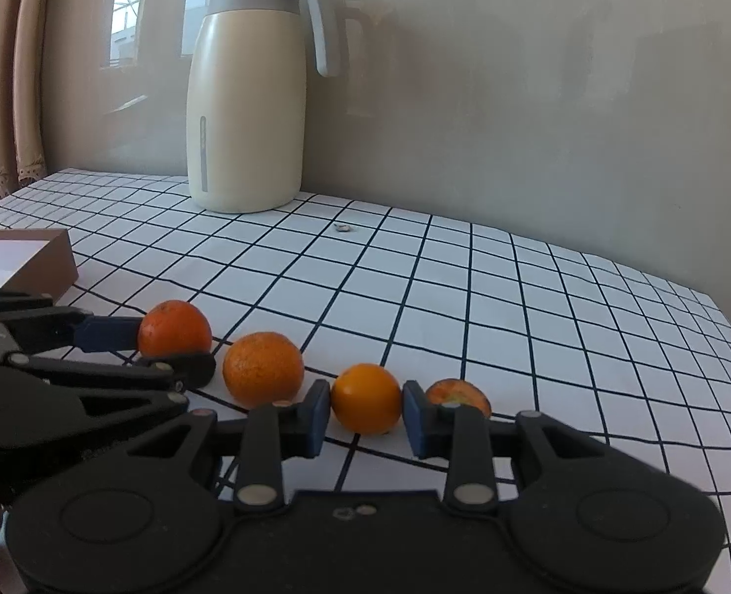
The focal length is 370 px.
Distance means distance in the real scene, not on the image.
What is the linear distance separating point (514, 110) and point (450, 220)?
0.498ft

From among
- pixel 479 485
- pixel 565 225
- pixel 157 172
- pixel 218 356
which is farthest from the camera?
pixel 157 172

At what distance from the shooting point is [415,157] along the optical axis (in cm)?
40.8

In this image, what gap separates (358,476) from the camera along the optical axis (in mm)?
151

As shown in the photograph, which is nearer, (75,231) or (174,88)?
(75,231)

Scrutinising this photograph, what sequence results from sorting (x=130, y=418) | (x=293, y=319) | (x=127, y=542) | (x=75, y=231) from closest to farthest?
1. (x=127, y=542)
2. (x=130, y=418)
3. (x=293, y=319)
4. (x=75, y=231)

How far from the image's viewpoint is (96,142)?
0.506 metres

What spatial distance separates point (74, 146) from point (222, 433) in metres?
0.781

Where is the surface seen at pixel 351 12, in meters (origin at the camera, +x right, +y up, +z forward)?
(-0.017, 0.329, 0.333)

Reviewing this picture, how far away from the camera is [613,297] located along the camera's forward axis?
0.311m

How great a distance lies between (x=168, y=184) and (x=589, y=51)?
55.4 cm

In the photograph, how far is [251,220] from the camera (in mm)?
361

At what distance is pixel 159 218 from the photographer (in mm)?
353

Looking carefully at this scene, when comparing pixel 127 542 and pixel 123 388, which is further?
pixel 123 388

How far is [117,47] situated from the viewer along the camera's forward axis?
0.404 meters

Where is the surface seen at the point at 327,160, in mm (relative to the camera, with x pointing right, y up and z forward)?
(-48, 170, 435)

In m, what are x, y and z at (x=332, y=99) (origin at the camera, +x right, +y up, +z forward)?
(-0.040, 0.235, 0.395)

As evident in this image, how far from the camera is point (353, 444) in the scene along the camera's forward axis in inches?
6.55

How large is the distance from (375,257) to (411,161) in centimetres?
16.2

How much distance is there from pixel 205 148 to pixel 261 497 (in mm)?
362

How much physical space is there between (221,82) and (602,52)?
0.410 meters

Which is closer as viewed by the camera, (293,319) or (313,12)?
(293,319)

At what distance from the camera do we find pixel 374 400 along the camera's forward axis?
0.141 m
